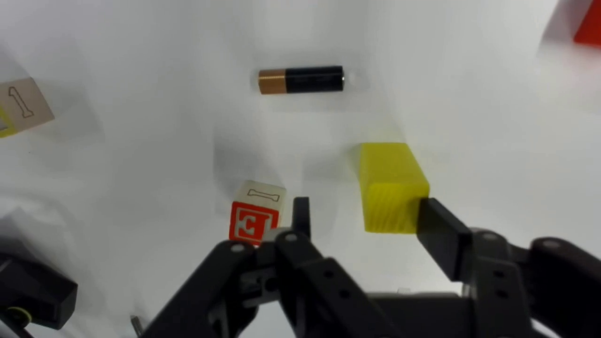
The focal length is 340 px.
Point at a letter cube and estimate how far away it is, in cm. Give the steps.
Location: (255, 206)
Edges: (231, 208), (280, 218)
Size in the image = √((280 - 231)² + (218 - 208)²) = 50 px
Real size ≈ 3.0 cm
Distance = focal length · real size / size in the image = 340 · 3.0 / 50 = 20.4 cm
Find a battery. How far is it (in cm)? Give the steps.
Location: (307, 79)
Edges: (258, 82), (344, 78)
Size in the image = √((344 - 258)² + (82 - 78)²) = 86 px
Real size ≈ 4.7 cm
Distance = focal length · real size / size in the image = 340 · 4.7 / 86 = 18.6 cm
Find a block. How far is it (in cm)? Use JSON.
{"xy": [393, 206], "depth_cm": 16.3}
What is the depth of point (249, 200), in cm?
20.6
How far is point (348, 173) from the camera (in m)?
0.220
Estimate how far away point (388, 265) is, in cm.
25.0
